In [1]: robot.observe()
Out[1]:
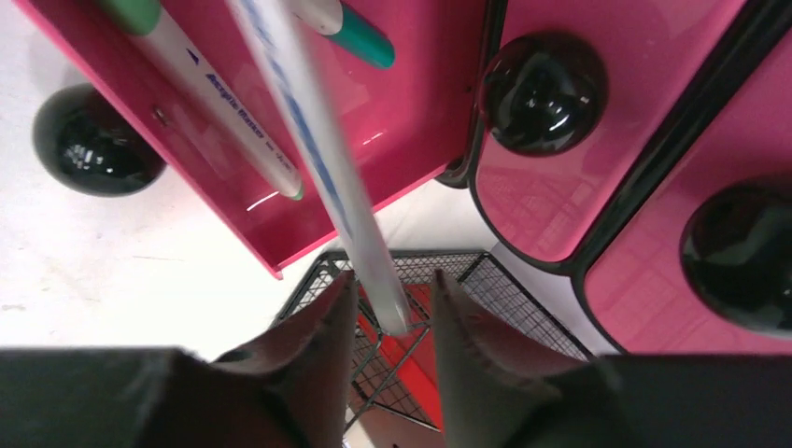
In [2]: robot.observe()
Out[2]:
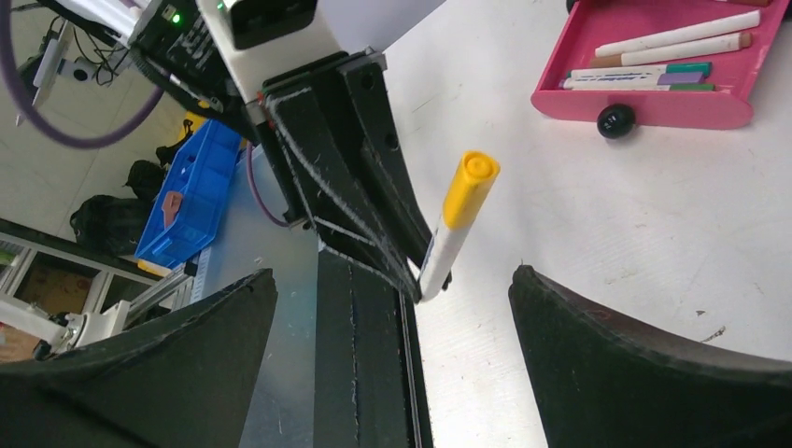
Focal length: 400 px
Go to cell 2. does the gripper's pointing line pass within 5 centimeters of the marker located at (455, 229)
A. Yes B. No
A.
